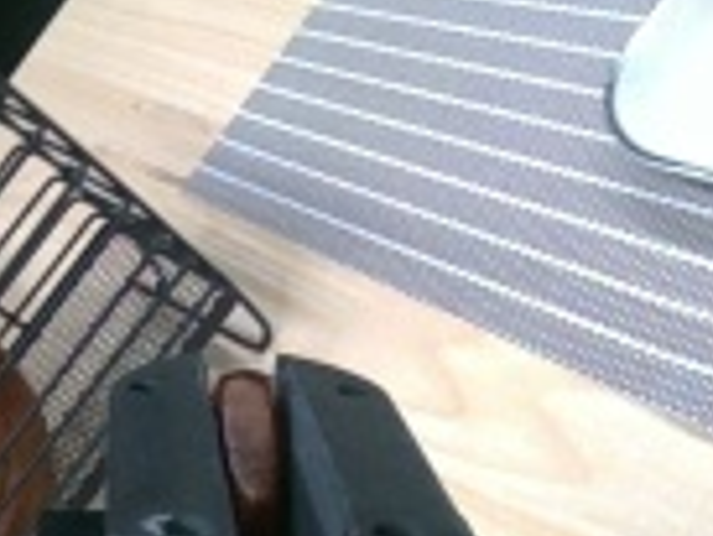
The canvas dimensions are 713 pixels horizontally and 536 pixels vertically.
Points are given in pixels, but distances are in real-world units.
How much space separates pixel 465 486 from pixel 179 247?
0.108 m

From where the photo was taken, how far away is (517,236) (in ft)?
1.096

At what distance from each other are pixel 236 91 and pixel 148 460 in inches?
14.65

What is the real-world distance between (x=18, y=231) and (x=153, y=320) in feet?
0.397

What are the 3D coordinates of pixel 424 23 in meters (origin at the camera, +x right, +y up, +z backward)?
(0.021, 0.083, -0.406)

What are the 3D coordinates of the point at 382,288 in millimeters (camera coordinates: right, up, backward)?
(6, -7, -350)

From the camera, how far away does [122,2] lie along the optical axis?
0.541 metres

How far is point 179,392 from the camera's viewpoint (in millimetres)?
106

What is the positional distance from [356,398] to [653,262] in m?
0.218

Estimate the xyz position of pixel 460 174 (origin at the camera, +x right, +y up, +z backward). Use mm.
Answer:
(29, 28, -359)

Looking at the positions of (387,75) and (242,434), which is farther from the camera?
(387,75)

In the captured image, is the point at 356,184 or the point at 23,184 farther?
the point at 23,184

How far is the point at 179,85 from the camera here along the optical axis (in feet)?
1.547

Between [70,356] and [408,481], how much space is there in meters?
0.331

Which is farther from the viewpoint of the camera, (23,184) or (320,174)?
(23,184)

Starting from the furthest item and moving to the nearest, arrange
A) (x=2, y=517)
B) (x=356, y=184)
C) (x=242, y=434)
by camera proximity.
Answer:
(x=356, y=184), (x=2, y=517), (x=242, y=434)

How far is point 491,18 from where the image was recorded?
1.278 feet

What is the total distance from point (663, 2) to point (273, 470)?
25.7 centimetres

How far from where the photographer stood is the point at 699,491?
267mm

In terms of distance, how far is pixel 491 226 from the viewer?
34.1 centimetres

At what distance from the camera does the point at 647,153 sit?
30.6 centimetres

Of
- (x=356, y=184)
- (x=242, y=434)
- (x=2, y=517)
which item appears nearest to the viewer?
(x=242, y=434)

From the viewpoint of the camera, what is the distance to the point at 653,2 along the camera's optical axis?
0.355 metres
